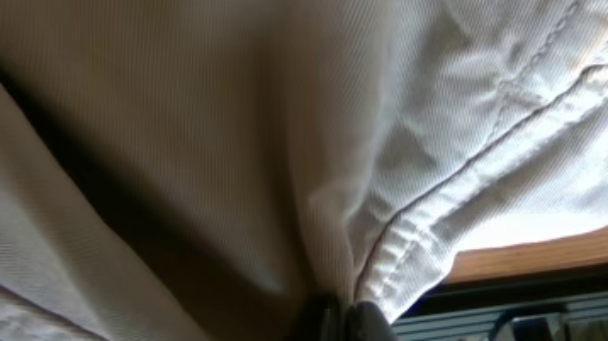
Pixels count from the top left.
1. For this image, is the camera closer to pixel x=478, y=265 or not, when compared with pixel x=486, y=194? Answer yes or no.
No.
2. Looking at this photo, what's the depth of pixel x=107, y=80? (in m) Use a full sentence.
Looking through the camera, pixel x=107, y=80 is about 0.135 m away.
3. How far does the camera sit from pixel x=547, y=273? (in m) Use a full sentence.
The estimated depth of pixel x=547, y=273 from the camera is 0.358 m.
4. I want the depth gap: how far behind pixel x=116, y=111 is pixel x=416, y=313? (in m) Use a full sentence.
From the viewpoint, pixel x=416, y=313 is farther than pixel x=116, y=111 by approximately 0.222 m.
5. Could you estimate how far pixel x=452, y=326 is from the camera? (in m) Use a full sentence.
Measured from the camera, pixel x=452, y=326 is 0.376 m away.
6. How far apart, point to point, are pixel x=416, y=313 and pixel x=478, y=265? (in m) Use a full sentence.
Measured point to point, pixel x=416, y=313 and pixel x=478, y=265 are 0.051 m apart.
